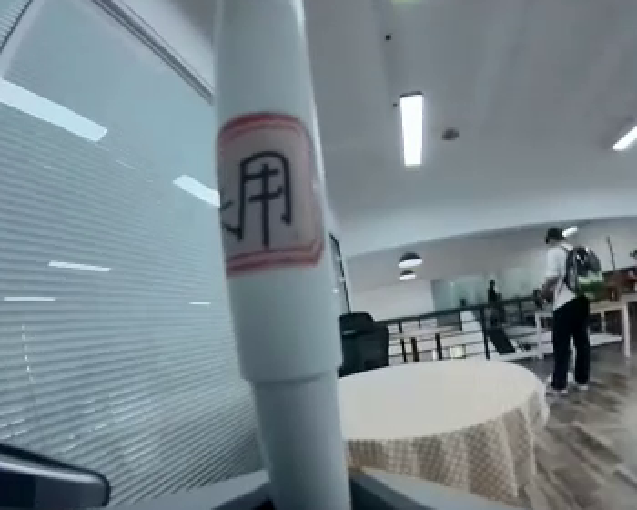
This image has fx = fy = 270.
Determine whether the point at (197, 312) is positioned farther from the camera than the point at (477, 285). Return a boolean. false
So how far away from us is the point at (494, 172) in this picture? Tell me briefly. From where the picture was taken, the point at (494, 172) is about 3.85 m away.
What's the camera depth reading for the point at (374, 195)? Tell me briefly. The point at (374, 195) is at a depth of 4.48 m.
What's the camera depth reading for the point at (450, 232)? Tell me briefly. From where the picture was taken, the point at (450, 232) is about 4.12 m away.
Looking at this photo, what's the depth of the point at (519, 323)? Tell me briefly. From the lens, the point at (519, 323) is about 4.18 m away.
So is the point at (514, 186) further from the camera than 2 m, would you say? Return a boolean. true
